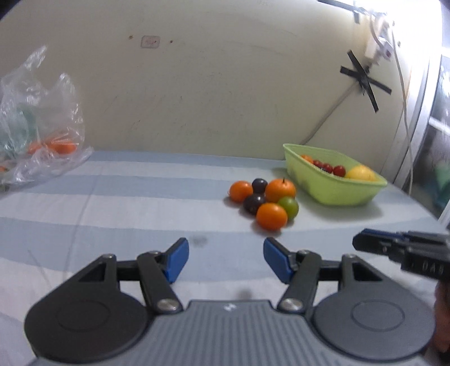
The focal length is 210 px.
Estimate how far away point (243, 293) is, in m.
0.15
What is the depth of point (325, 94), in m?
0.41
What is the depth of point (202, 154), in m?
0.42
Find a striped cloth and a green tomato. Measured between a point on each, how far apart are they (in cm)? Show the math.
Striped cloth: at (127, 205), depth ≈ 22.4 cm
Green tomato: at (286, 202), depth ≈ 24.1 cm
Gap in the image plane ≈ 18.7 cm
Depth gap = 24.1 − 22.4 = 1.7 cm
Distance = √(gap in the image plane² + depth gap²) = √(18.7² + 1.7²) = 18.8 cm
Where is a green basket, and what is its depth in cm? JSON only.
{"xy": [332, 189], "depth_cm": 27.4}
